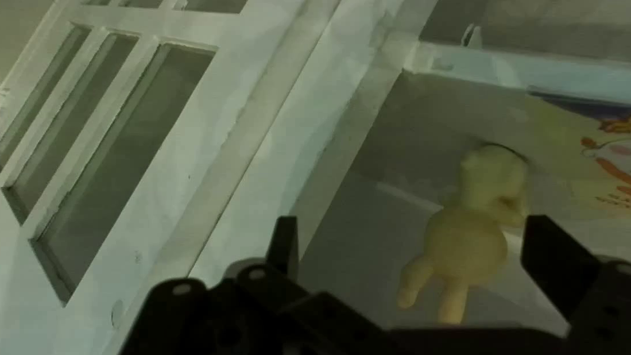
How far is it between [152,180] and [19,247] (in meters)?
0.153

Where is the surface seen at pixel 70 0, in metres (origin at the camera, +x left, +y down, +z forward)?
(0.309, -0.224, 0.544)

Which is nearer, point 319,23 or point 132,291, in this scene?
point 132,291

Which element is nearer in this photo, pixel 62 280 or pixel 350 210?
pixel 62 280

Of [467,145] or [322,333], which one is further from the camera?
[467,145]

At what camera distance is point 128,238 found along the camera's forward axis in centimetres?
24.1

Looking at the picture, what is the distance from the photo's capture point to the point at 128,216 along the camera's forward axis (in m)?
0.249

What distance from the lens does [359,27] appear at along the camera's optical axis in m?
0.236

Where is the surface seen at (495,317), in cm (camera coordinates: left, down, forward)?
(-21.5, 16.8, 49.7)

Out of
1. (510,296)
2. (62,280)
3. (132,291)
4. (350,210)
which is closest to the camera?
(132,291)

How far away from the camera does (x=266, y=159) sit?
23.9cm

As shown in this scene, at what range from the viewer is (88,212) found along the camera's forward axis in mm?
325

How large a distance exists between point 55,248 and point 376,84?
0.268 m

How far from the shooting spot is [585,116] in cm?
18.4

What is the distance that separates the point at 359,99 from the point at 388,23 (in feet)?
0.149

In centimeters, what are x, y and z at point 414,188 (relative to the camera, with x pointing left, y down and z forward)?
(-12.5, 1.3, 52.9)

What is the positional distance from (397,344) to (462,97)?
0.185 meters

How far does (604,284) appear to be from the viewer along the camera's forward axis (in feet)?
0.335

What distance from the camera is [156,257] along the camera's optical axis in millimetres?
226

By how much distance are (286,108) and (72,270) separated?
186 millimetres

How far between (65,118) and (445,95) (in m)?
0.371

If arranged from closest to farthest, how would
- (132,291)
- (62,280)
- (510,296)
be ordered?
(132,291), (62,280), (510,296)

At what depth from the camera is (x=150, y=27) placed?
1.140 feet
